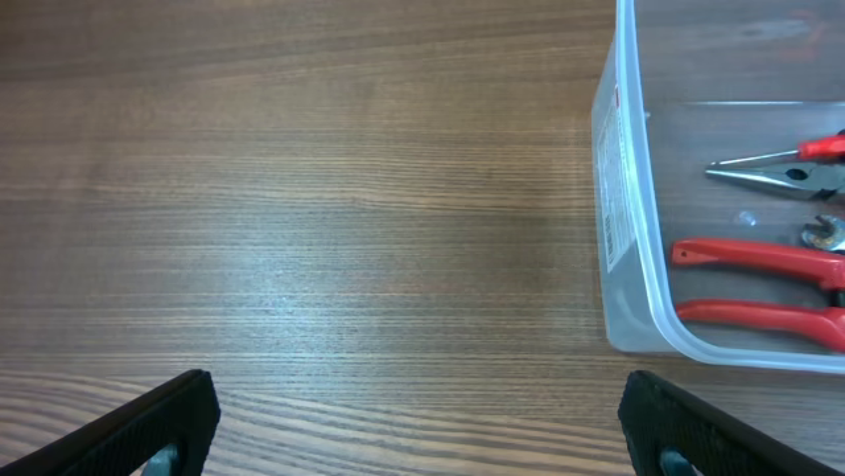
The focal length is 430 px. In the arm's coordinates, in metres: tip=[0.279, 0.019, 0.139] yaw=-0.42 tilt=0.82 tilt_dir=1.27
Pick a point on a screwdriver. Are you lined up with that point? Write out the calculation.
Screwdriver: at (823, 150)
Spot straight below the gripper: (455, 395)
Offset right in the picture: about 0.219 m
Offset up in the picture: about 0.136 m
Picture right, in the arm's axes = (cos(yaw), sin(yaw)) = (cos(-0.42), sin(-0.42)) = (0.913, -0.408)
Picture up, in the arm's axes = (-sin(yaw), cos(yaw)) = (0.408, 0.913)
Move = offset right * picture right + offset up * picture up = 0.219 * (0.913, -0.408) + 0.136 * (0.408, 0.913) = (0.255, 0.035) m
Goal = tip + move = (0.279, 0.019) + (0.255, 0.035) = (0.534, 0.054) m
Distance to move = sqrt(0.255^2 + 0.035^2) = 0.257 m
Lined up (within 0.02 m)? 0.257 >= 0.02, so no
